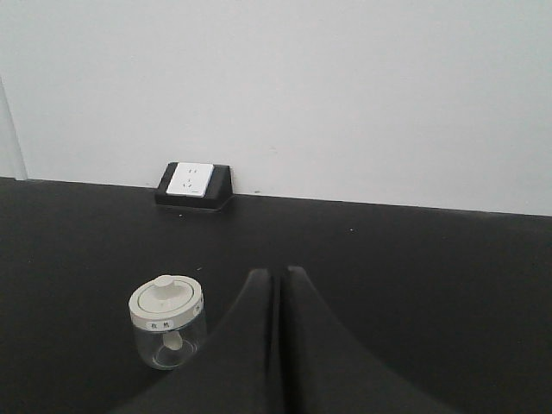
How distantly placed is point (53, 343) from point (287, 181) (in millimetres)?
535

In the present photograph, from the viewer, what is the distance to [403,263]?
66.1 cm

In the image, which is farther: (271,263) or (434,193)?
(434,193)

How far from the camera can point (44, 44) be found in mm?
940

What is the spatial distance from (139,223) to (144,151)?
22.3 centimetres

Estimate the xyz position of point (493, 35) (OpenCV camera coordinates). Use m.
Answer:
(0.368, -0.263, 0.706)

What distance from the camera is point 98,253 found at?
2.408ft

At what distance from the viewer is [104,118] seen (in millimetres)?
978

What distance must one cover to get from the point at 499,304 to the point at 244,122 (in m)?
0.569

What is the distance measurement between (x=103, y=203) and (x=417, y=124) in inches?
26.70

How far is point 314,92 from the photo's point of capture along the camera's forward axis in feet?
2.698

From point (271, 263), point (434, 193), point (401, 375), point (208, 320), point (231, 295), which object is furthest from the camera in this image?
point (434, 193)

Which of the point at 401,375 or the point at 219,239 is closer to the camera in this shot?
the point at 401,375

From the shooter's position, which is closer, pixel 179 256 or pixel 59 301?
pixel 59 301

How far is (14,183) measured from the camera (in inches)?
42.46

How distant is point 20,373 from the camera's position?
48.6 centimetres

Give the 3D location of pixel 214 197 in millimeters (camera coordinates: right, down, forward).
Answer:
(-122, 9, 874)

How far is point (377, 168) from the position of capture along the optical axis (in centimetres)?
84.9

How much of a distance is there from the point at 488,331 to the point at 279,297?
19.81 inches

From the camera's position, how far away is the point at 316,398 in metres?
0.065

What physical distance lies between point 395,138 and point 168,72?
483 mm

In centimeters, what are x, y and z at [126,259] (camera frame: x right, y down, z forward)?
(-24.6, 11.0, 71.2)

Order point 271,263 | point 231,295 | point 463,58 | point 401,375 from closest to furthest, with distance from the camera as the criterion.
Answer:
point 401,375 < point 231,295 < point 271,263 < point 463,58
